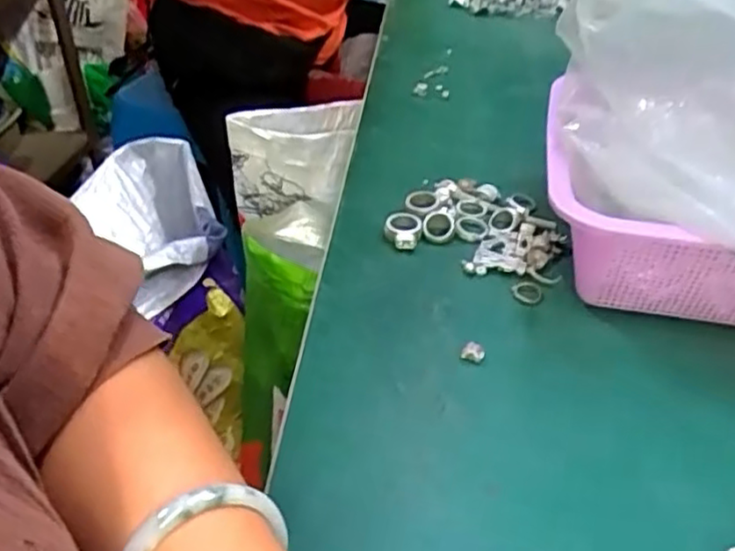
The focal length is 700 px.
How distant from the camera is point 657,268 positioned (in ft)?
1.28

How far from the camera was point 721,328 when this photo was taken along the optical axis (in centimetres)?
42.5

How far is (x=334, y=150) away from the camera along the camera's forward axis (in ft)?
2.54

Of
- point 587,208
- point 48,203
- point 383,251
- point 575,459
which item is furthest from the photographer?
point 383,251

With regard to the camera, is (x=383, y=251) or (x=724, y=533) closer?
(x=724, y=533)

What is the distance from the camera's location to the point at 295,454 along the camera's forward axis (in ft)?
1.15

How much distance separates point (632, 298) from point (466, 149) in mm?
236

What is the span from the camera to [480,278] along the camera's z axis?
0.46 metres

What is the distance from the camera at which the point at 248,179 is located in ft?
2.60

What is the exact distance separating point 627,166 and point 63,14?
4.884ft

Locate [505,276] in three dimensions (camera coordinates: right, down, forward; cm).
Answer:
(9.2, 0.1, 46.0)

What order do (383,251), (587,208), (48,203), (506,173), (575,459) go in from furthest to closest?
(506,173) > (383,251) > (587,208) > (575,459) > (48,203)

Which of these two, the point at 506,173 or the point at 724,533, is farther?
the point at 506,173

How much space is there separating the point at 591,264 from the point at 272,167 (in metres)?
0.44

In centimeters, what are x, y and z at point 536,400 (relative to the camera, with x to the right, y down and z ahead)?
(9.1, 6.8, 36.8)

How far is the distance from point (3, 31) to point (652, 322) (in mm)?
1595

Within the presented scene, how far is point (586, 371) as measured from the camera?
38.5 centimetres

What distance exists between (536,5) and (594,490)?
0.73 metres

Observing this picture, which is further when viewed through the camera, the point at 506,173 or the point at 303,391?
the point at 506,173

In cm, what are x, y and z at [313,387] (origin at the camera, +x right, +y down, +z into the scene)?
(-2.9, 6.2, 38.4)

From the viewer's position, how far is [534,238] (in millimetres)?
484

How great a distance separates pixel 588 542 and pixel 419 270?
8.31 inches

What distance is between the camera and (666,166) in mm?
380
